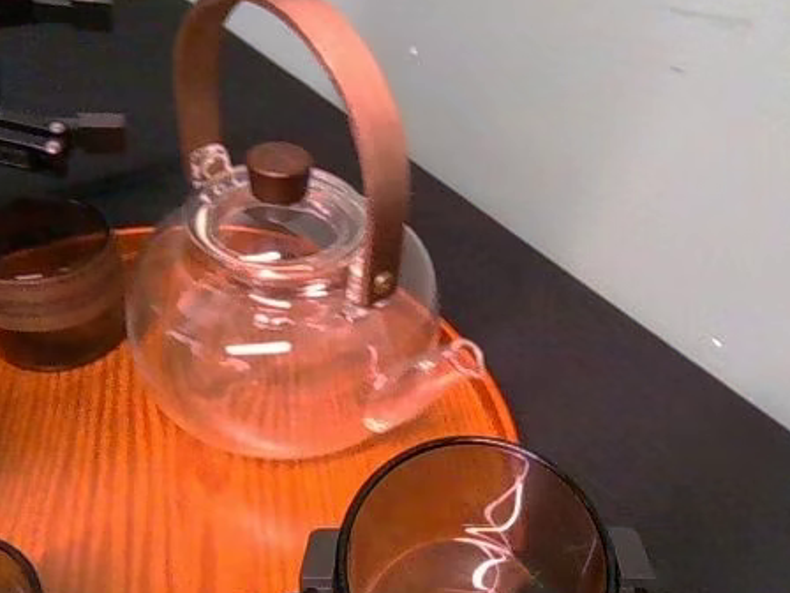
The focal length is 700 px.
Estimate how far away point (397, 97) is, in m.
0.544
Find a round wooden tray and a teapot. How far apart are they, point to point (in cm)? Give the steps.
Round wooden tray: pixel (149, 528), depth ≈ 28.4 cm
Teapot: pixel (286, 323), depth ≈ 27.7 cm
Gap across the image ≈ 10.3 cm
Depth gap = 28.4 - 27.7 = 0.7 cm
Total distance = √(gap across the image² + depth gap²) = √(10.3² + 0.7²) = 10.3 cm
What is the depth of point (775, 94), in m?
0.327
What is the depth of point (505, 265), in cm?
46.2
